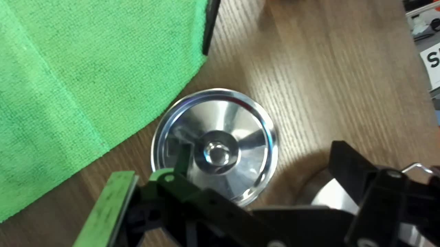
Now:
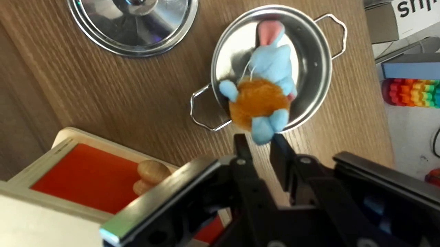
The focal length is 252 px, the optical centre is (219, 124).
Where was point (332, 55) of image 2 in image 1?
hidden
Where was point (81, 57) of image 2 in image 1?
hidden
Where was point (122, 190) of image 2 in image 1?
out of view
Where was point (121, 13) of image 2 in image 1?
[200, 173]
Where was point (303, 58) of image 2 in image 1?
hidden
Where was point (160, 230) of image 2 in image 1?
on the gripper
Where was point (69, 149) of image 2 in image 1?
out of view
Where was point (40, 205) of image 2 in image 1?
out of view
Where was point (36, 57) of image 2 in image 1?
hidden
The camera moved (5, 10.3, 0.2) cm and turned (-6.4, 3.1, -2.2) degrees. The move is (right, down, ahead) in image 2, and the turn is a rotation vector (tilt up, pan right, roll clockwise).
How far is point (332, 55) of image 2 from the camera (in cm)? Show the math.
In image 1: hidden, so can't triangulate
Depth by eye ≈ 23.9 cm
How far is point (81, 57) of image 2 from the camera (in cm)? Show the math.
In image 1: hidden, so can't triangulate
Depth by eye ≈ 20.1 cm
